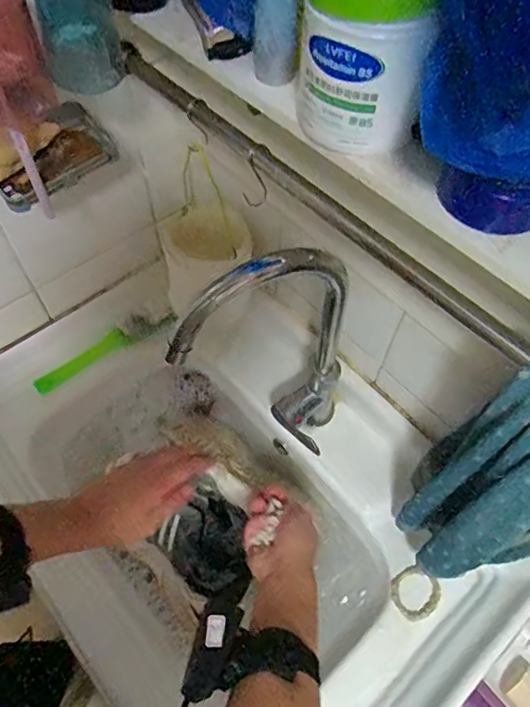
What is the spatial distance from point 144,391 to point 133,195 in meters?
0.283

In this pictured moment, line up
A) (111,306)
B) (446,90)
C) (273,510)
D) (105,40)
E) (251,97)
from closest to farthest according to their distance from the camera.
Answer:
(446,90)
(251,97)
(105,40)
(273,510)
(111,306)

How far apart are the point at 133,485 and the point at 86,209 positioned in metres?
0.366

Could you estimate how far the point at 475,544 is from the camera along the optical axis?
0.500 meters

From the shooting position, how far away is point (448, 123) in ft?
1.100

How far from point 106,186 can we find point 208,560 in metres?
0.485

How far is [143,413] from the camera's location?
0.797m

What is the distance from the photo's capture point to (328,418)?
29.09 inches

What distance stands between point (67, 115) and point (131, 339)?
34.6 centimetres

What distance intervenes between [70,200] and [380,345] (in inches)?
16.84

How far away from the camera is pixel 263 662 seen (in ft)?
1.327

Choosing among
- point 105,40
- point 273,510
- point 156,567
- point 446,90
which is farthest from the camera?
point 156,567

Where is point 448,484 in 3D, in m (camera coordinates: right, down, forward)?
(0.176, 0.125, 0.504)

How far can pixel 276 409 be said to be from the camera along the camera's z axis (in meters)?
0.664

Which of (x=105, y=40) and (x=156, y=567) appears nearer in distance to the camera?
(x=105, y=40)

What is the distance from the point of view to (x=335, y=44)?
31.9 centimetres

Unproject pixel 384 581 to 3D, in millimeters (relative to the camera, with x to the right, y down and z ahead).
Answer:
(145, 277, 643)

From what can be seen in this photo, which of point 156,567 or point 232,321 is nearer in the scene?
point 156,567

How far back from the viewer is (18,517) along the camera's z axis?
1.511 ft

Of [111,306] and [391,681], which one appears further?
[111,306]

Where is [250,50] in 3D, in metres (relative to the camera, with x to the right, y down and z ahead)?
(-0.012, -0.247, 0.430)

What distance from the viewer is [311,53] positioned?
1.101 feet

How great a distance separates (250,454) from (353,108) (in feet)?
1.848
